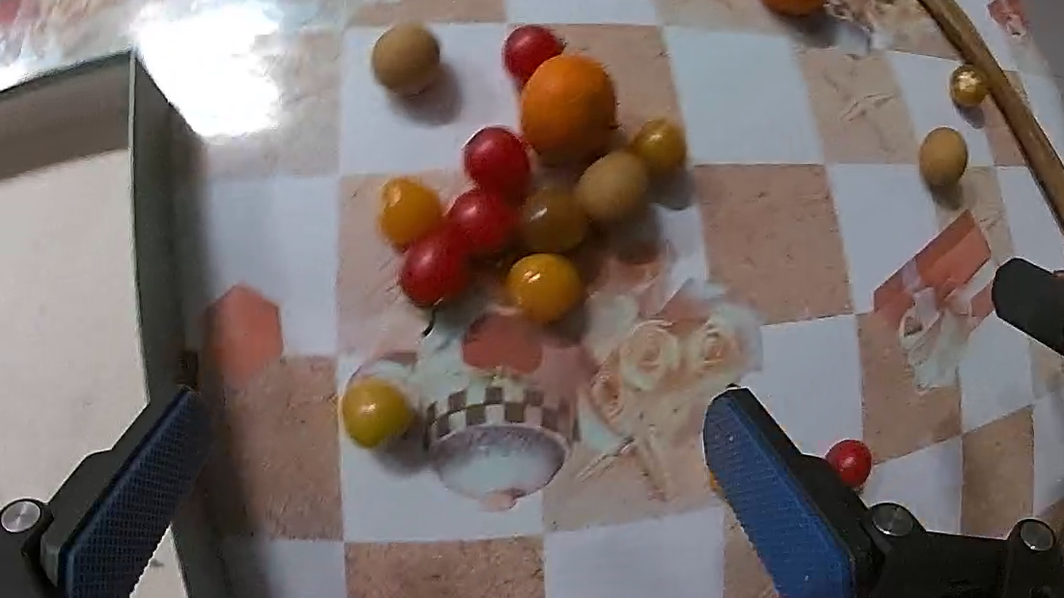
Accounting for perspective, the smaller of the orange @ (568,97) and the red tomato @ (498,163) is the red tomato.
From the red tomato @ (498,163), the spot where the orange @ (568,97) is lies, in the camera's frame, 2 cm to the right, 2 cm up and 1 cm back.
